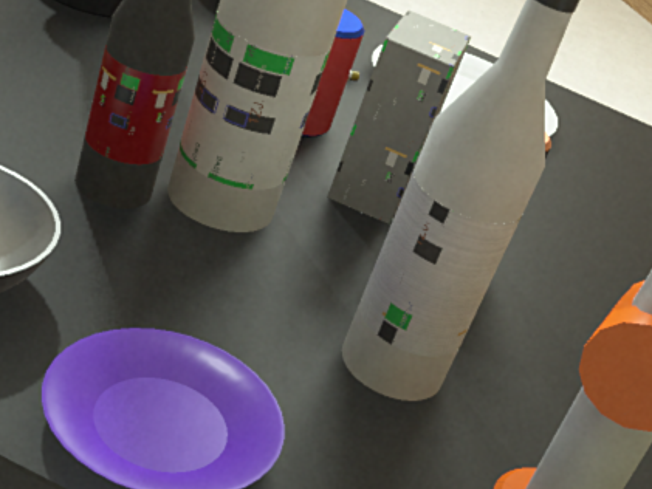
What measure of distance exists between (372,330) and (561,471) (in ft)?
0.579

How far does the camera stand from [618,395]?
604 millimetres

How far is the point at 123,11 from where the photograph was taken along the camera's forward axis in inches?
32.00

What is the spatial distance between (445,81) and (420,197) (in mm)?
219

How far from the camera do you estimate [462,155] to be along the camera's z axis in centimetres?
69.8

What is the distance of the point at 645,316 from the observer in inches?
23.33

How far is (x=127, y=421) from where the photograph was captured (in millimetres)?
684

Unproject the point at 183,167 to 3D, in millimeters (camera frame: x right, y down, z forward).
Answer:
(-110, -59, 893)

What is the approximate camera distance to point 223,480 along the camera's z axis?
0.654m

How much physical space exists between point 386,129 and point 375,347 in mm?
240

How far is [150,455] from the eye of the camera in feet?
2.188

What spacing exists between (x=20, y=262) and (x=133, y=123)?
0.463ft

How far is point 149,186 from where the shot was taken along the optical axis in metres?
0.886

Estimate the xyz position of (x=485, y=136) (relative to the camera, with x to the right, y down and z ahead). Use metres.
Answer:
(0.096, -0.065, 0.693)

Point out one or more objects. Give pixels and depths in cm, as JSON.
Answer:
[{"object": "bottle", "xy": [143, 67], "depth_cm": 81.7}, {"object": "plate", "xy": [163, 413], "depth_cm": 69.9}, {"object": "box", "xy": [397, 115], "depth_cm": 94.3}]
